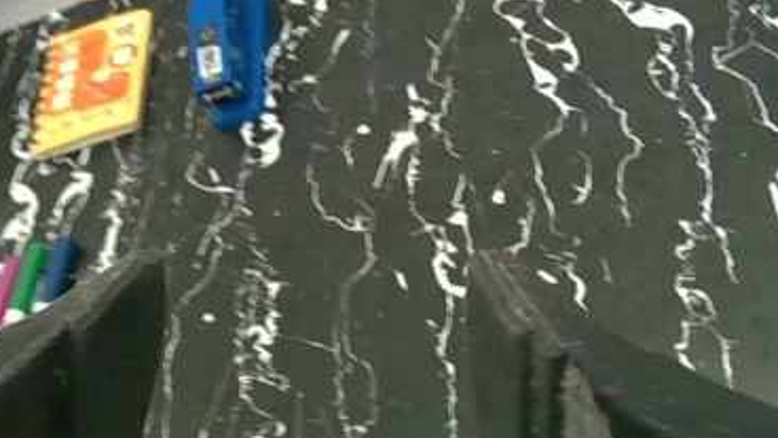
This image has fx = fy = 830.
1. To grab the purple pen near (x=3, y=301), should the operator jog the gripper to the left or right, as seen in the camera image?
left
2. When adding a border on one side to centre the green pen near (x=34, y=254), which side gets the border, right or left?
left
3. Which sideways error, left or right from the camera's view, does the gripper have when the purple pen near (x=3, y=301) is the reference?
right
